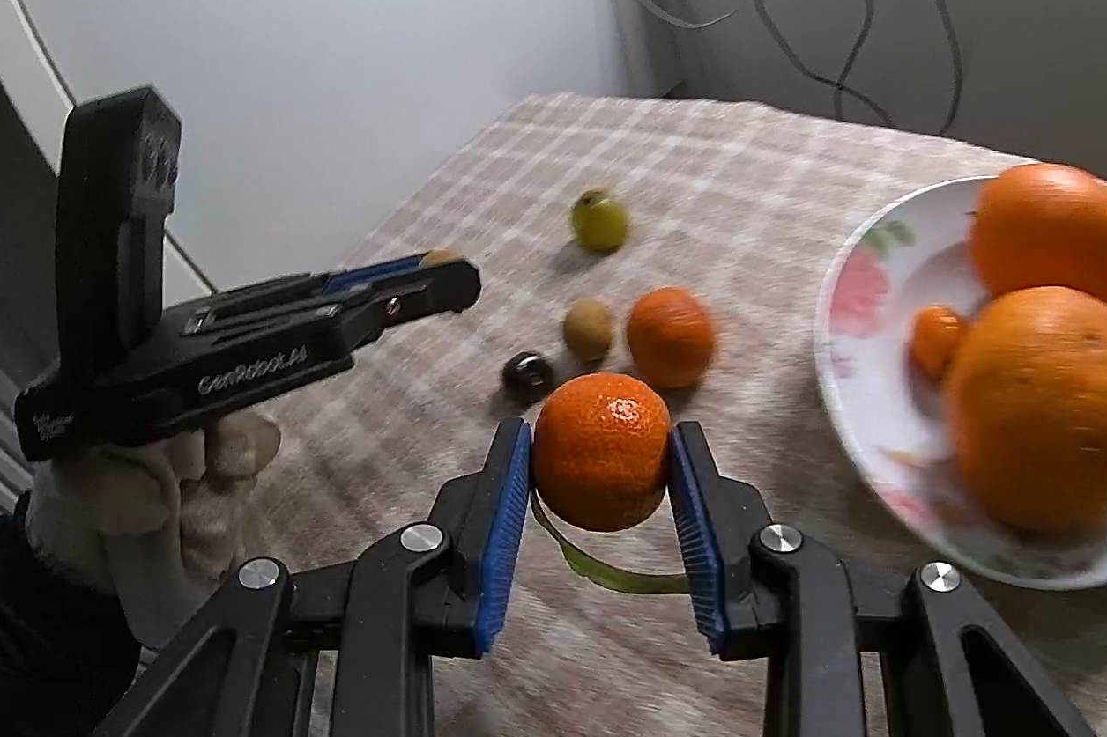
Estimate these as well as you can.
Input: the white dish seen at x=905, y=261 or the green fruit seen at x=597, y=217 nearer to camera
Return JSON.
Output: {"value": "white dish"}
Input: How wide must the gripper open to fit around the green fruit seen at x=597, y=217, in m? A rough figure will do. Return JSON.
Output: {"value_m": 0.03}
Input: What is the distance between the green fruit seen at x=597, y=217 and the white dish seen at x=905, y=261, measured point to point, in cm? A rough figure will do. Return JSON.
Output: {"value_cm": 16}
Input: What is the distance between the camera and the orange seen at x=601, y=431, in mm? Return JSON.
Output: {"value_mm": 113}
